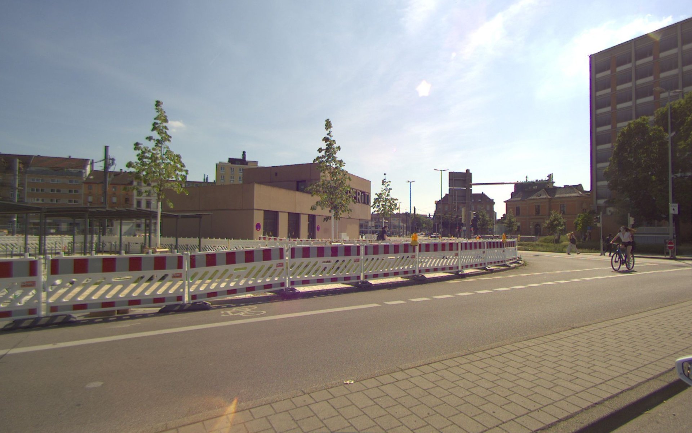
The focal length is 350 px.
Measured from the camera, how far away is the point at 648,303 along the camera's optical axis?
6.23 metres

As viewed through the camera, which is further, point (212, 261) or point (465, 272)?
point (465, 272)

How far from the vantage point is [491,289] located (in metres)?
8.74

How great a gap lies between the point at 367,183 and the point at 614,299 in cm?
3670

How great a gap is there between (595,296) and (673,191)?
145 ft

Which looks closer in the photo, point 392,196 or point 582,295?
point 582,295

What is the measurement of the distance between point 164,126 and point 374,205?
17.3 metres

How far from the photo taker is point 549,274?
39.0 feet

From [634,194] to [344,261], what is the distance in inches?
1933

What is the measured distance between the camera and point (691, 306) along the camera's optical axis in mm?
6071

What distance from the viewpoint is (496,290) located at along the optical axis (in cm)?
875

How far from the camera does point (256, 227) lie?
2447cm

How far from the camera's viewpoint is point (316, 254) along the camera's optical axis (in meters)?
8.70

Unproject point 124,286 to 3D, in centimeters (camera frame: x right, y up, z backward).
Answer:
(-580, -167, -916)

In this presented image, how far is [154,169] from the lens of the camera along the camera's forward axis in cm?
1182

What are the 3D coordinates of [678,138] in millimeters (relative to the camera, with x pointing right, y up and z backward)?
(38635, 9132, -41621)

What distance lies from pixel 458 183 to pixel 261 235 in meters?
15.3

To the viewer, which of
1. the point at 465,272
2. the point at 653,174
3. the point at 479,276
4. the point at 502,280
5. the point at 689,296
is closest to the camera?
the point at 689,296

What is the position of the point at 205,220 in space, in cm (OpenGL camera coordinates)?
(-1042, -10, -2575)

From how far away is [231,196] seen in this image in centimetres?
2477

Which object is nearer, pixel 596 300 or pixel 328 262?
pixel 596 300

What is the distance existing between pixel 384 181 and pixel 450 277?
17.2 m

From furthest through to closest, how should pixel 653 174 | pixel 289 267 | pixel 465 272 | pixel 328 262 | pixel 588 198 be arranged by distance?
pixel 588 198
pixel 653 174
pixel 289 267
pixel 328 262
pixel 465 272
